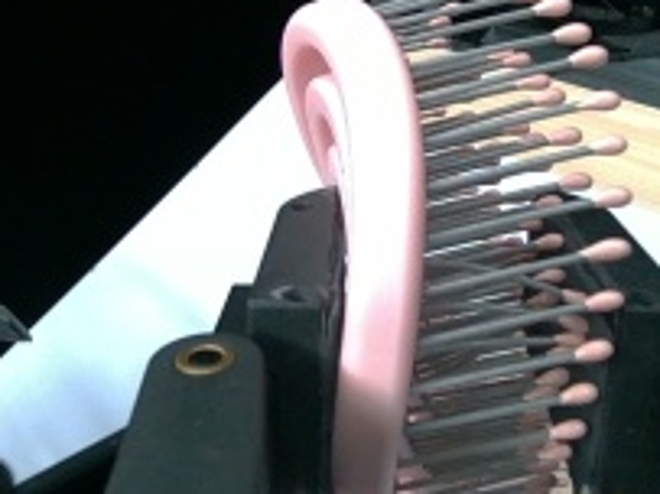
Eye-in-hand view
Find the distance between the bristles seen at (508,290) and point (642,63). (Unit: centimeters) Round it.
147 centimeters

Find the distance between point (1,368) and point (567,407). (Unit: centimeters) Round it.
57 centimeters

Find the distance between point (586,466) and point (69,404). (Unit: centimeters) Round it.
50 centimeters

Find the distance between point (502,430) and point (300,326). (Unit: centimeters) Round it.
3 centimeters

